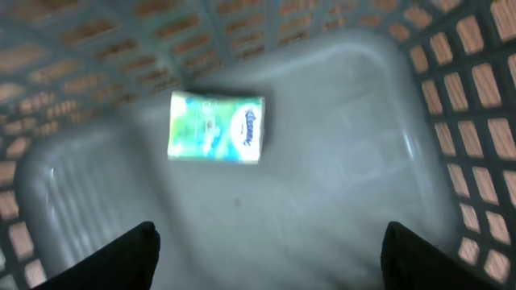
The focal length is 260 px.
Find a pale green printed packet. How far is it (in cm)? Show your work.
Pixel: (215, 125)
Edge pixels: (170, 124), (262, 130)
Span in the image = sqrt((262 - 170)^2 + (130 - 124)^2) = 92 px
Physical span ≈ 7.3 cm
Depth = focal length * physical span / span in the image = 260 * 7.3 / 92 = 20.6 cm
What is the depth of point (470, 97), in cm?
17.1
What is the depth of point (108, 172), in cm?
23.7
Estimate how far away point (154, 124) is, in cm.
23.4
